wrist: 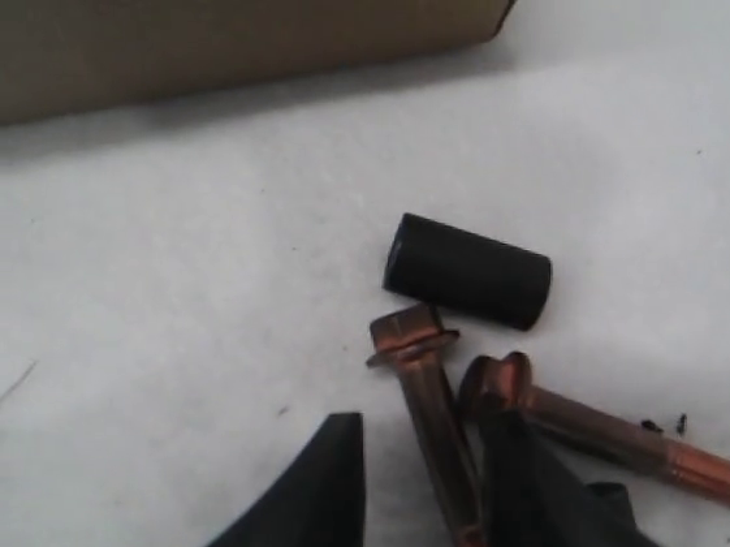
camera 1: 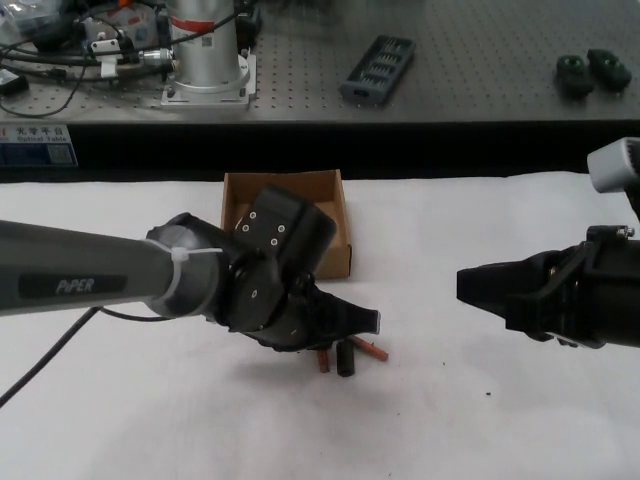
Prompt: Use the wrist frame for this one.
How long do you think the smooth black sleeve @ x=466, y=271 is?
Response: about 0.036 metres

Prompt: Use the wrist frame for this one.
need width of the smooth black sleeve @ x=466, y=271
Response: about 0.018 metres

